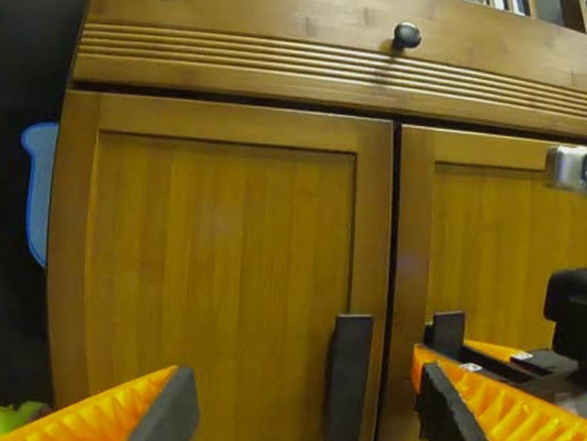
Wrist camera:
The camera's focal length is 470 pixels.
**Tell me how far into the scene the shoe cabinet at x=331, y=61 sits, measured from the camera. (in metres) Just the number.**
0.392

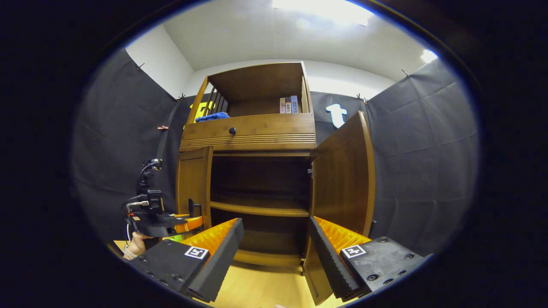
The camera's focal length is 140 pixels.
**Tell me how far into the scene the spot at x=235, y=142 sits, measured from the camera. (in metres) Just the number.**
0.484

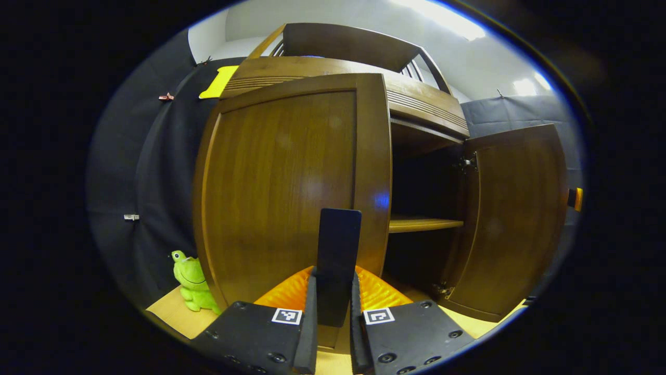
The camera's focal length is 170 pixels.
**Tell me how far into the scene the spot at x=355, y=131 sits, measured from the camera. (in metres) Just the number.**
0.157

